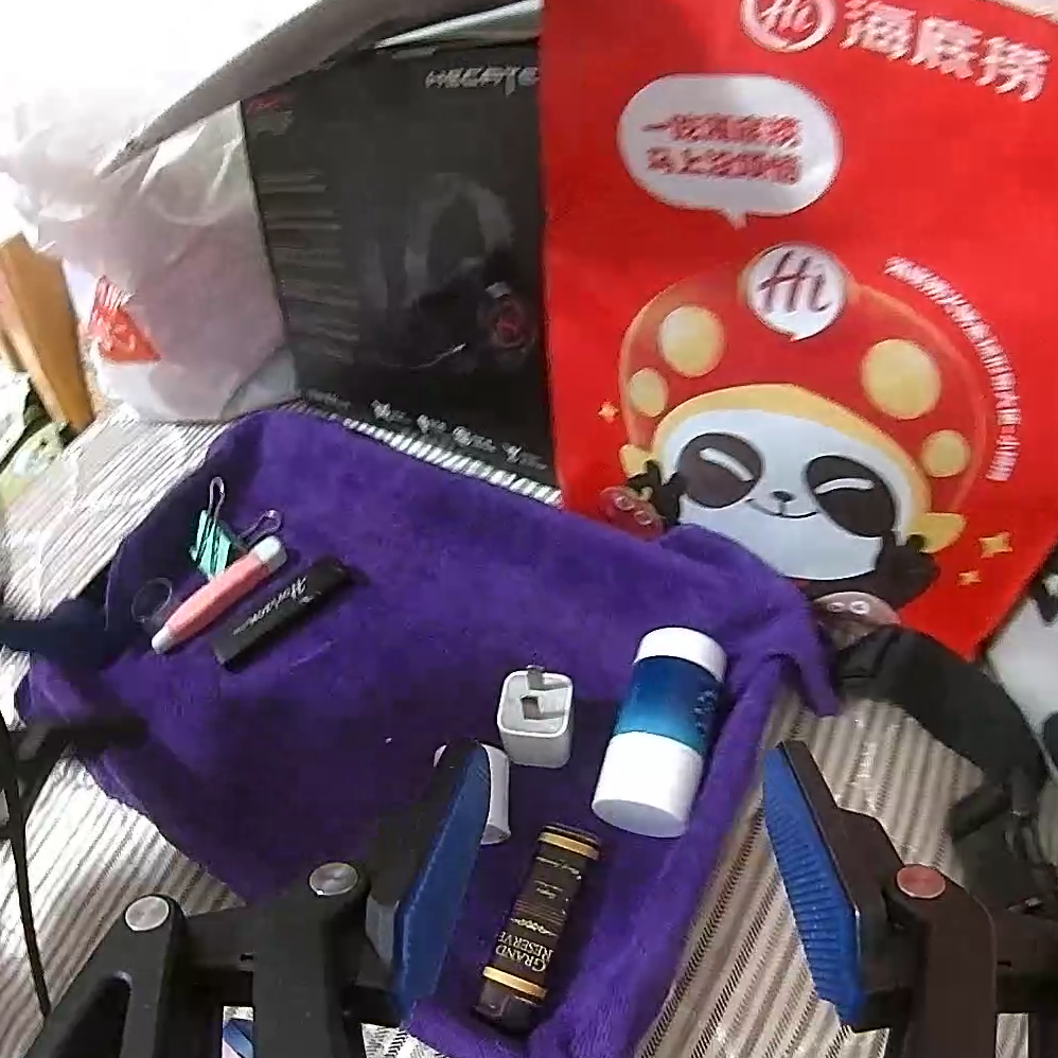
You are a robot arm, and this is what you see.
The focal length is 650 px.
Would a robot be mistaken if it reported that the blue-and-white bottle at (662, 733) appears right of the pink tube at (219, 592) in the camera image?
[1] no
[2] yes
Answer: [1]
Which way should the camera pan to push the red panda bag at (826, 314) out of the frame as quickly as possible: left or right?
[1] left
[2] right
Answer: [1]
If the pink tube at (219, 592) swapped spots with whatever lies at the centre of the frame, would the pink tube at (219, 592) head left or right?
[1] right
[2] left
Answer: [1]
